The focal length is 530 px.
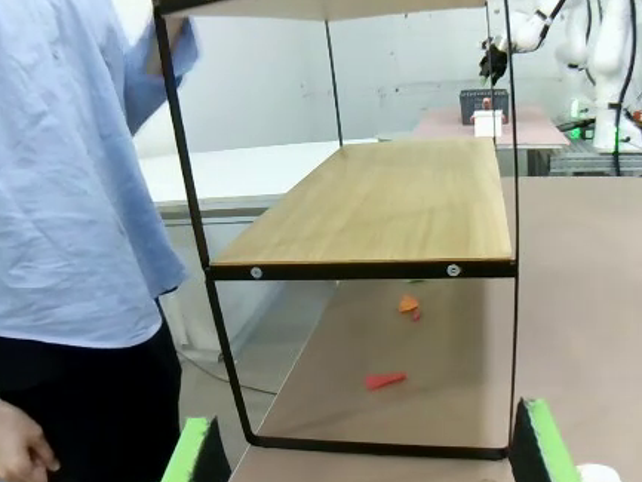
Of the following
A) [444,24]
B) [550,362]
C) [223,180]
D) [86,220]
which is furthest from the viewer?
[444,24]

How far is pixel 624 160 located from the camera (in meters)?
1.69

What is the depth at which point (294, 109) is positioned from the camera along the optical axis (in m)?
3.07

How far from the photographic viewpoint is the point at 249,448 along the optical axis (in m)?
0.41

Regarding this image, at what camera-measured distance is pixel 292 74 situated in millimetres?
3073

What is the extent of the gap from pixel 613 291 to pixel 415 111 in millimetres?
2959

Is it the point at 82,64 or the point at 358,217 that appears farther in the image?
the point at 82,64

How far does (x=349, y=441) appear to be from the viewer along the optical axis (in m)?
0.39

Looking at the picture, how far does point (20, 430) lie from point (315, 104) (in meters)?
3.13

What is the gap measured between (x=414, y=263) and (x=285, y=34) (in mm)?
2932

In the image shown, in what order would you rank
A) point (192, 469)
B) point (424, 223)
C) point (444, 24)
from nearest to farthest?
point (192, 469)
point (424, 223)
point (444, 24)

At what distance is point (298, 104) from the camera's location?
123.86 inches

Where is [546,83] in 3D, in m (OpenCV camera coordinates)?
(1.348, -0.968, 2.952)

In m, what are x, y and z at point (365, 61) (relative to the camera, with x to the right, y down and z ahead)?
(0.279, -1.156, 3.306)

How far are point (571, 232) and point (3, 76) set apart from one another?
761 mm

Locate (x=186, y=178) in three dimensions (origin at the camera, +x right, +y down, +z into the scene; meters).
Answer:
(-0.089, -0.042, 0.345)

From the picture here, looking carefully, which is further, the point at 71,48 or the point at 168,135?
the point at 168,135

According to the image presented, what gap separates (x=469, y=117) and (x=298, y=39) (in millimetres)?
1507

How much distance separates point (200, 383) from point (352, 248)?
177.0cm

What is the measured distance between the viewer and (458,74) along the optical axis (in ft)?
10.55

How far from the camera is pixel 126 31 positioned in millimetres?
1808

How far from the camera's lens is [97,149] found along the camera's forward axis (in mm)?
603

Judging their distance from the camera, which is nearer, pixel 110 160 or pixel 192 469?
pixel 192 469
